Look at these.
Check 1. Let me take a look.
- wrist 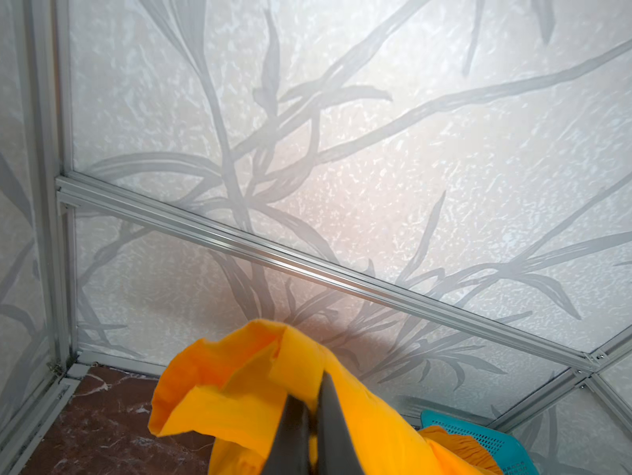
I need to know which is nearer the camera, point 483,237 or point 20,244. point 20,244
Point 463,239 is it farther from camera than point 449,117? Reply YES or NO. YES
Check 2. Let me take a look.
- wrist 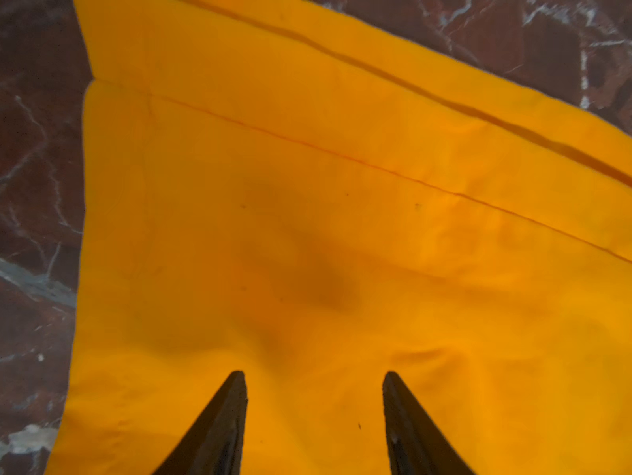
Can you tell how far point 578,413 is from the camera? 14.1 cm
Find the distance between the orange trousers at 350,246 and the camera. 12.1 cm
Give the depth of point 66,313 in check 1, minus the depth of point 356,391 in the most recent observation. 37.0 cm
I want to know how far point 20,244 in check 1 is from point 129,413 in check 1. 35.0 cm
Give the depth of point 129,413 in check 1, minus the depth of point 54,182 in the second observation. 42.6 cm
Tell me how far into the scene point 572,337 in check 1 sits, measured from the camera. 66.4 cm
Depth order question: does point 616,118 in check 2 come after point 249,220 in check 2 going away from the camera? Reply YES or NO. YES
